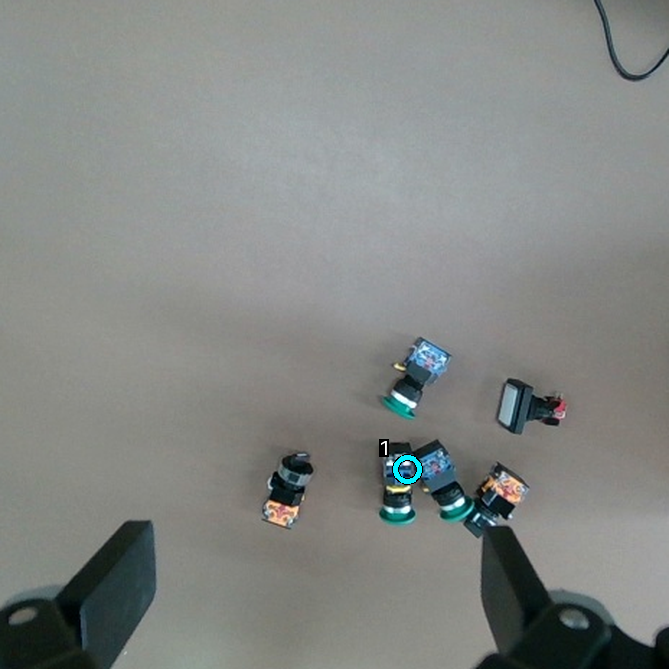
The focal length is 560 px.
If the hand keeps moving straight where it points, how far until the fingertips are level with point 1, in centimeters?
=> 38.3 centimeters ahead.
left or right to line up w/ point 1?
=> The answer is right.
